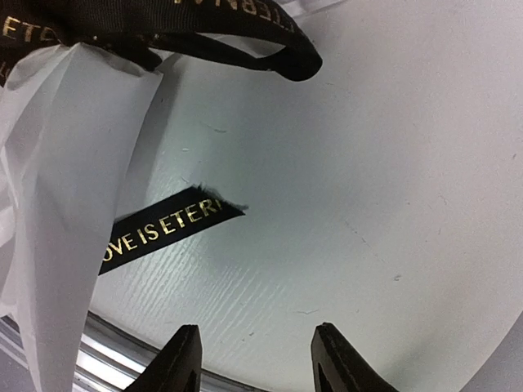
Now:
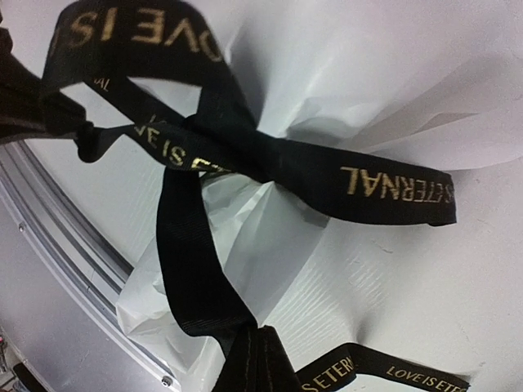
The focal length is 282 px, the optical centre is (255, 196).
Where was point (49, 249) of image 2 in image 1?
out of view
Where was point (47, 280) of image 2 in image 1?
out of view
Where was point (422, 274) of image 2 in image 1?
[273, 156]
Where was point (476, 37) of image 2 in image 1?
out of view
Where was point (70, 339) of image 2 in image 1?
out of view
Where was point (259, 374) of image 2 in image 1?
on the gripper
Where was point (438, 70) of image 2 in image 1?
out of view
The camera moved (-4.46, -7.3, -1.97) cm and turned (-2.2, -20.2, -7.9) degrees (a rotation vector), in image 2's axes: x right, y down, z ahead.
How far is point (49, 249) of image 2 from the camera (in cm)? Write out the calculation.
Same point in image 1: out of view, so can't triangulate
Depth ~ 25.0 cm
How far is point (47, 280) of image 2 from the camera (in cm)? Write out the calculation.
Same point in image 1: out of view, so can't triangulate
Depth ~ 27.0 cm
